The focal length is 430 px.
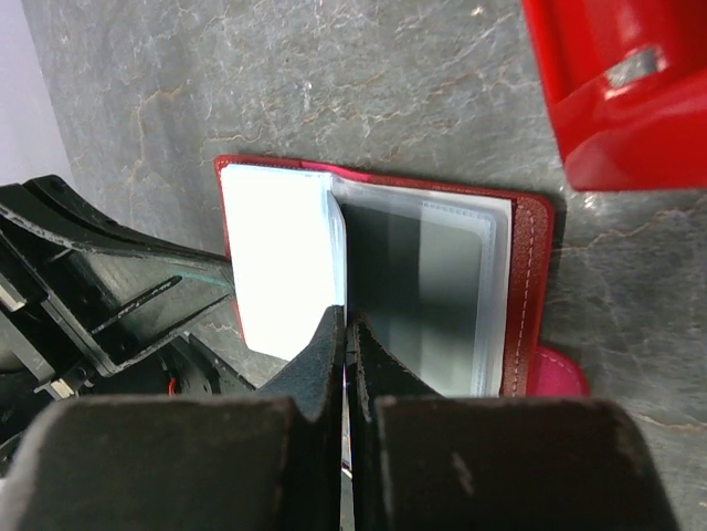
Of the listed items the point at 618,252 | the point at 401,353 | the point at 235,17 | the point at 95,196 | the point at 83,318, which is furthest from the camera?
the point at 95,196

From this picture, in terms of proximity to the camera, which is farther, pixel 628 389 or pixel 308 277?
pixel 308 277

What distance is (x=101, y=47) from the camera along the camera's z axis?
12.10 inches

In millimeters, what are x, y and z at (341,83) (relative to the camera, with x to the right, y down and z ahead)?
(-3, -62, 147)

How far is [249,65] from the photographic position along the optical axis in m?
0.183

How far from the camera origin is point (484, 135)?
0.115m

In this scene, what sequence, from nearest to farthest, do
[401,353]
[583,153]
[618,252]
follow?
[583,153], [618,252], [401,353]

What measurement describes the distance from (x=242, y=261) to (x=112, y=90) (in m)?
0.210

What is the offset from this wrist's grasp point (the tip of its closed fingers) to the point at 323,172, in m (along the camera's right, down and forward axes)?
(-0.009, -0.054, 0.016)

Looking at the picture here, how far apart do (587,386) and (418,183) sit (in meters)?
0.074

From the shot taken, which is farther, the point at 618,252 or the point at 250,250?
the point at 250,250

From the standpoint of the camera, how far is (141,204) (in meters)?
0.345

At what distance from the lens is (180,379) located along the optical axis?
1.232 ft

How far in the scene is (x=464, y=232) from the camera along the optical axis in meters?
0.124

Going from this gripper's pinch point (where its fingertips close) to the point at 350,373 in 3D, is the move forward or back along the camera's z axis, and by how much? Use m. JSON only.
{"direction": "back", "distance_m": 0.055}

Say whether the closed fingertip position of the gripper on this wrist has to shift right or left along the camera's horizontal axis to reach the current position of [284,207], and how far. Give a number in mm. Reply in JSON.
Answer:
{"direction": "left", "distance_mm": 26}

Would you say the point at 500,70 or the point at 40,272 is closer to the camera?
the point at 500,70

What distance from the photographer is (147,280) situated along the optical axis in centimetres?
21.4

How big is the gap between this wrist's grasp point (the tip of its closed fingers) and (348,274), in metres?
0.022

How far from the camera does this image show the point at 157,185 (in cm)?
30.6

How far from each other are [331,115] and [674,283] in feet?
0.377

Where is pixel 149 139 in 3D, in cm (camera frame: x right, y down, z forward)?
(-13.7, -8.6, 29.2)

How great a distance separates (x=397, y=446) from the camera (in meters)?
0.032

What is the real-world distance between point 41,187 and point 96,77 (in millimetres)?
171

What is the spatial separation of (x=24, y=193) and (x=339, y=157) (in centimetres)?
15.4

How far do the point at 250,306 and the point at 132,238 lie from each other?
70 millimetres

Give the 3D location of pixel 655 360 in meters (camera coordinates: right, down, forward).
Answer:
(0.071, 0.022, 0.100)
